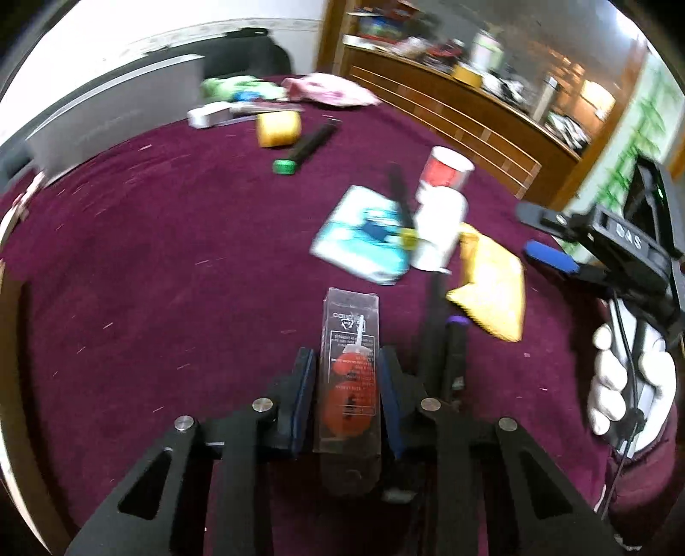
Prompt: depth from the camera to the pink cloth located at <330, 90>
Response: I'd say 31.9 centimetres.

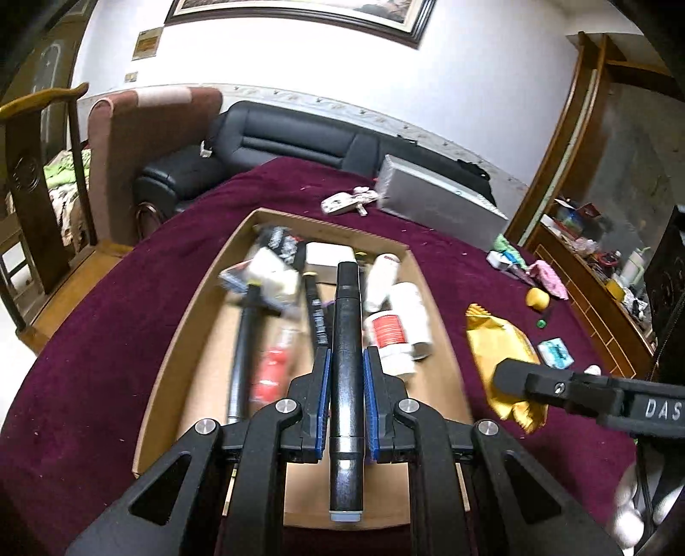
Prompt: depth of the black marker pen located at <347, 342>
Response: I'd say 11.9 centimetres.

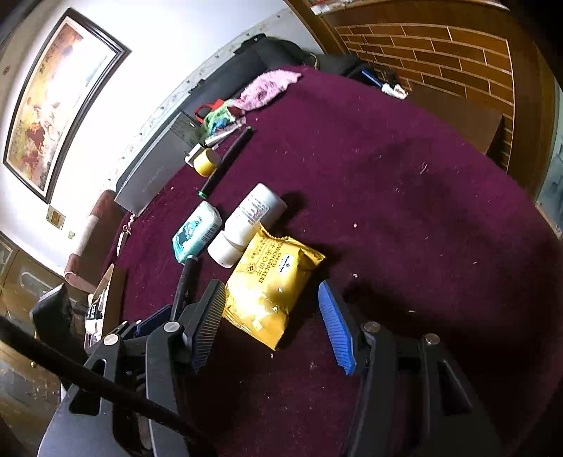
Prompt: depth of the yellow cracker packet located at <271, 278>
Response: I'd say 13.6 centimetres.

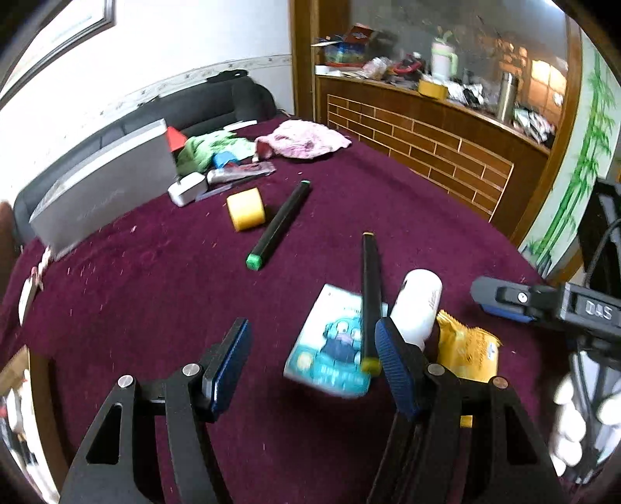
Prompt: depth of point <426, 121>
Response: I'd say 65.3 centimetres.

